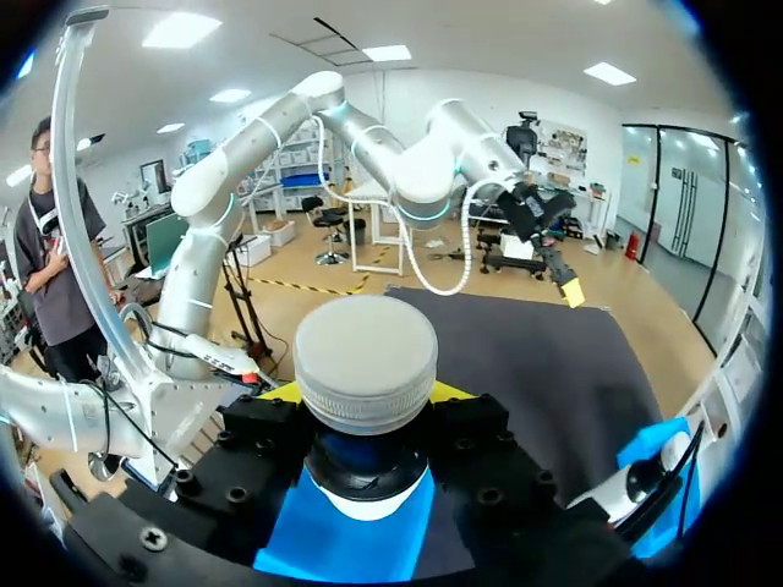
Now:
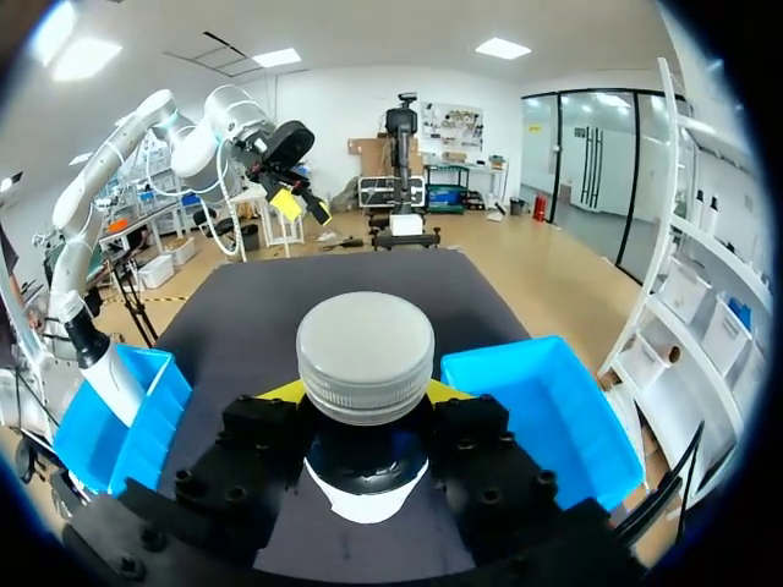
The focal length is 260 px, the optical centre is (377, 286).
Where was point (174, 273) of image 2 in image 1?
[271, 254]
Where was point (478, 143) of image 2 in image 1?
[582, 168]
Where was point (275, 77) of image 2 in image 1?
[383, 72]
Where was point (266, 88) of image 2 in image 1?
[374, 82]
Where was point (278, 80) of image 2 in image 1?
[386, 75]
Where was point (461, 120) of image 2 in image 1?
[567, 141]
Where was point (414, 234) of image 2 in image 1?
[523, 258]
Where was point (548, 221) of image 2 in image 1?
[639, 262]
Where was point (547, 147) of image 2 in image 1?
[645, 182]
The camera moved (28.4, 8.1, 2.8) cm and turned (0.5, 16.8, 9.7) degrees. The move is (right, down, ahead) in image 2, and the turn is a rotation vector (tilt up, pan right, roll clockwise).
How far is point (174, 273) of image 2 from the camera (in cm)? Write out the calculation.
In image 1: (271, 254)
Lens distortion: too large to triangulate
Depth by eye ≈ 225.0 cm
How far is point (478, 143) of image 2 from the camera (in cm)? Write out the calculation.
In image 1: (582, 168)
Lens distortion: too large to triangulate
Depth by eye ≈ 381.7 cm
